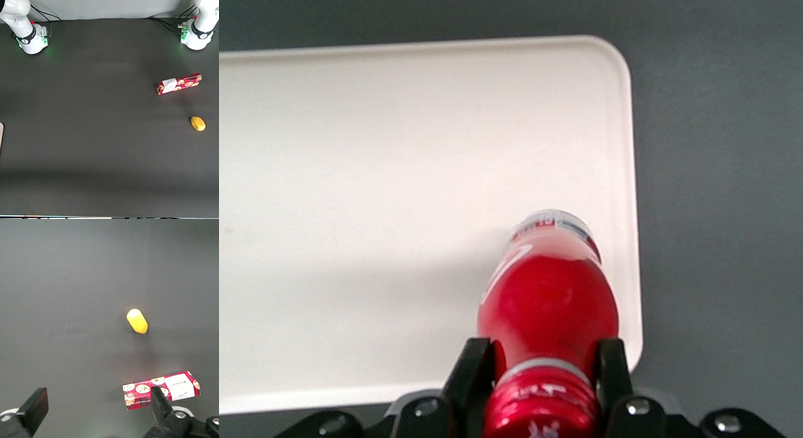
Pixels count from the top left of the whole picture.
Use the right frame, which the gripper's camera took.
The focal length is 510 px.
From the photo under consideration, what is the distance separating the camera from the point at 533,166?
0.397 meters

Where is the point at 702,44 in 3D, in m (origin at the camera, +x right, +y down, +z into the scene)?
(0.151, -0.138, 0.382)

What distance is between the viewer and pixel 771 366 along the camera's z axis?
404 mm

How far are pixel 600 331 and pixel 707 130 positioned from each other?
0.933 ft

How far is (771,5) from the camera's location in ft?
1.235

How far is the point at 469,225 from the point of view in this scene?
0.404m

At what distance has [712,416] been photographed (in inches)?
4.03

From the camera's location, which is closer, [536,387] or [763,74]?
[536,387]

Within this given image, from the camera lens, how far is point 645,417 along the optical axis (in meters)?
0.103

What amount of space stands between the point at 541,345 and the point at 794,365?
0.356 m

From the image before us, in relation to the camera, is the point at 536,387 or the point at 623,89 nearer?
the point at 536,387

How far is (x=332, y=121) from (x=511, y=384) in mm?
330

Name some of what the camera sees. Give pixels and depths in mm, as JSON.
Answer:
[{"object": "coke bottle", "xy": [544, 302], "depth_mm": 159}, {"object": "cream-white tray", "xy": [340, 204], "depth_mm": 408}]

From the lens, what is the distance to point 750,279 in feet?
1.307

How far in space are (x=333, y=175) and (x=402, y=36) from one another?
0.389ft

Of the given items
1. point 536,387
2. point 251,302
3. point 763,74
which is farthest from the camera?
point 251,302

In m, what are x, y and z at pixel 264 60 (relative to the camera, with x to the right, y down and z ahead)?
(-0.184, -0.120, 0.400)

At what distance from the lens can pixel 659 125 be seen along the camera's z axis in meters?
0.390
